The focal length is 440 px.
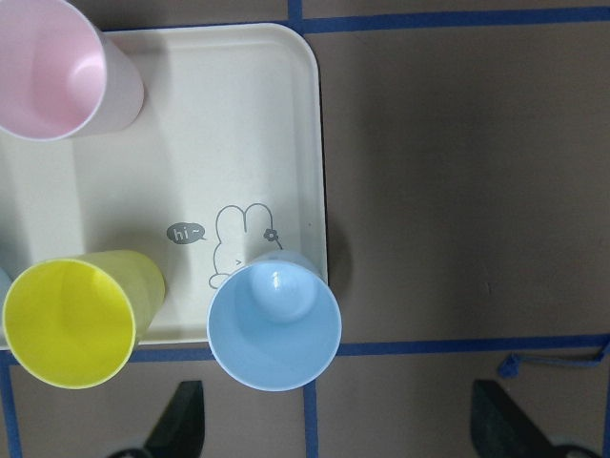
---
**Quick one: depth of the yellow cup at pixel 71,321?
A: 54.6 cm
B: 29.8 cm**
B: 29.8 cm

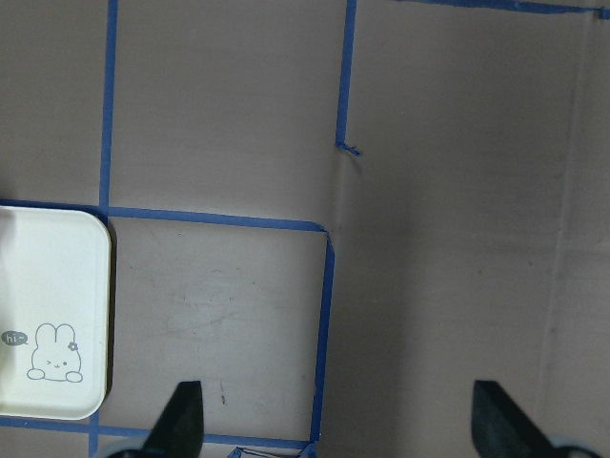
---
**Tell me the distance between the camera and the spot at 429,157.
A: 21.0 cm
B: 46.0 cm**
B: 46.0 cm

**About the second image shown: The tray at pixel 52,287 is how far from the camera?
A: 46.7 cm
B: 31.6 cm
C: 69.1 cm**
A: 46.7 cm

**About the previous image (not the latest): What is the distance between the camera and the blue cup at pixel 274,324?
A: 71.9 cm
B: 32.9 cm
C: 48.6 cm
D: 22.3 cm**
B: 32.9 cm

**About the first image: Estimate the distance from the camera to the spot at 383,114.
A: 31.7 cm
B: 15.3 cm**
A: 31.7 cm

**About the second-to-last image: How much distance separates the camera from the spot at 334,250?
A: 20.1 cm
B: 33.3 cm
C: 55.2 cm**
B: 33.3 cm

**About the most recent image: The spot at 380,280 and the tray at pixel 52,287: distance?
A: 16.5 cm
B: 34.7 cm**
B: 34.7 cm

